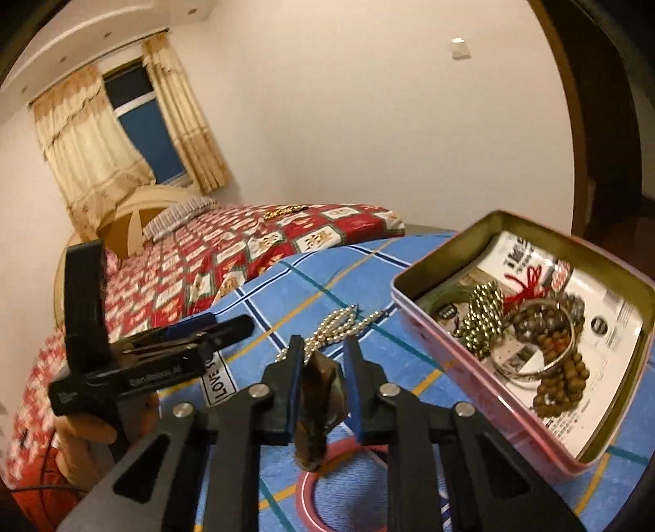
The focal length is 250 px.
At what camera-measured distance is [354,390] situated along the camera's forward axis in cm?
8.2

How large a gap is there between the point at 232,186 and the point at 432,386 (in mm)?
2348

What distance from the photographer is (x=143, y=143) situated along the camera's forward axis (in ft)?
5.045

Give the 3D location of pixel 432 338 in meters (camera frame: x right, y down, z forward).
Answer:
(0.073, 0.038, 0.148)

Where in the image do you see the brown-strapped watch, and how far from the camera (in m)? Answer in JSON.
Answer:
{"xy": [317, 409], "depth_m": 0.101}

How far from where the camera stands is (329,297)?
267 mm

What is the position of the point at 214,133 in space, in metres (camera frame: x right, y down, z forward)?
(-0.955, -1.320, 1.841)

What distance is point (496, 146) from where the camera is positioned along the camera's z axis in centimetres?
77.5

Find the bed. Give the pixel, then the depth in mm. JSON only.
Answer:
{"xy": [246, 254], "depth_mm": 454}

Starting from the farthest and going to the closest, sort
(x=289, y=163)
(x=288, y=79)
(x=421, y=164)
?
1. (x=289, y=163)
2. (x=288, y=79)
3. (x=421, y=164)

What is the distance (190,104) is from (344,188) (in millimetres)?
1579

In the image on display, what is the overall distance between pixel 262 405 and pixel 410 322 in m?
0.136

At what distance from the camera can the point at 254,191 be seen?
7.406 ft

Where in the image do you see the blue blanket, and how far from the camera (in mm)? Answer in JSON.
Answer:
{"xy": [287, 287], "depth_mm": 306}

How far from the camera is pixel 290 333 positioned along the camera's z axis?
0.247 m

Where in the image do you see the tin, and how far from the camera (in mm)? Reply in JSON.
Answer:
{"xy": [409, 319], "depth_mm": 174}

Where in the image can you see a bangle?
[528,368]

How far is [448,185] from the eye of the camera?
3.564 ft

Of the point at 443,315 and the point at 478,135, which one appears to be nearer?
the point at 443,315

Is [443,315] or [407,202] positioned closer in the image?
[443,315]

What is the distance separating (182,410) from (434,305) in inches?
7.79

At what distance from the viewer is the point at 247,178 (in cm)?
214.7
